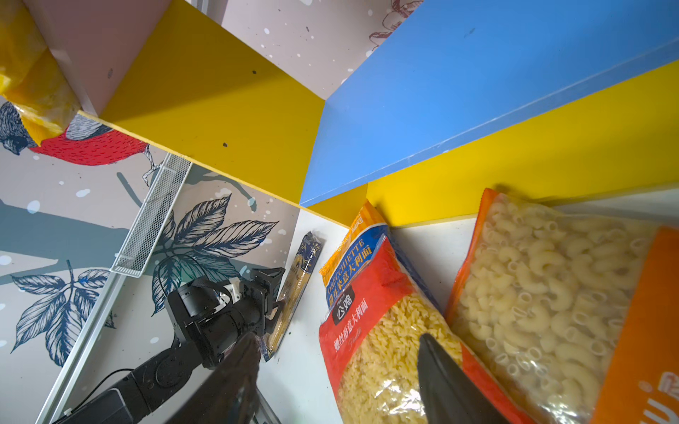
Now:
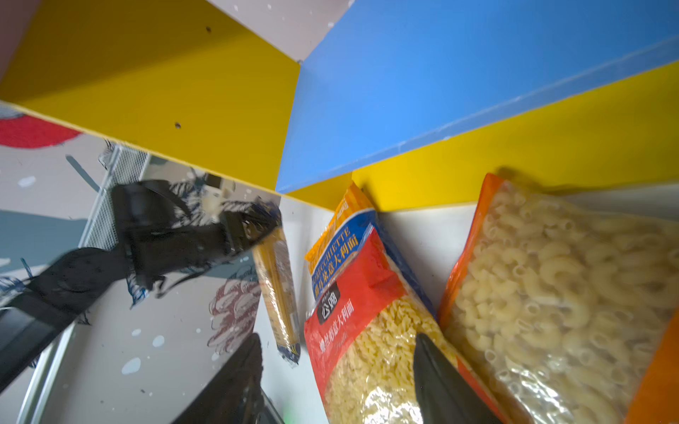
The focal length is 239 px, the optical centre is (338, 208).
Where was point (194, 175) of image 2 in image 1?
[221, 195]
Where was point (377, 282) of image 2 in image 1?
[389, 282]
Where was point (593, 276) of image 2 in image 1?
[573, 265]
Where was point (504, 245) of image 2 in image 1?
[500, 245]
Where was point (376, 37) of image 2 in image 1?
[391, 79]
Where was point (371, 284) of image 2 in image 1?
[383, 283]
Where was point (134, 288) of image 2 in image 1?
[157, 296]
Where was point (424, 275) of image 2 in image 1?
[433, 282]
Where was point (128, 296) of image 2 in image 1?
[151, 303]
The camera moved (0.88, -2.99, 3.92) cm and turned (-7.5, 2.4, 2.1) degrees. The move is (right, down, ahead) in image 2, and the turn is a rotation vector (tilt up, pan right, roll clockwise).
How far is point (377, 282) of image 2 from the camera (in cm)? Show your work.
Same point in image 1: (389, 282)
Lens distortion: small
With the camera's turn undone = (389, 282) rotated by (7.5, -2.4, -2.1) degrees = (379, 247)
Shift in y = 247 - 282 = -35 px
Pixels from centre = 247 - 208 = 39 px
Depth = (focal length · move down - pixels from centre · move ahead) / shift = (239 · (-2.99) - 39 · 3.92) / (-35) = (-714.61 - 152.88) / (-35) = -867.49 / (-35) = 24.8 cm
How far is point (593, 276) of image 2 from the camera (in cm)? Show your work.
Same point in image 1: (573, 265)
Lens distortion: small
With the camera's turn undone = (573, 265) rotated by (7.5, -2.4, -2.1) degrees = (551, 223)
Shift in y = 223 - 276 = -53 px
Pixels from centre = 223 - 208 = 15 px
Depth = (focal length · move down - pixels from centre · move ahead) / shift = (239 · (-2.99) - 15 · 3.92) / (-53) = (-714.61 - 58.8) / (-53) = -773.41 / (-53) = 14.6 cm
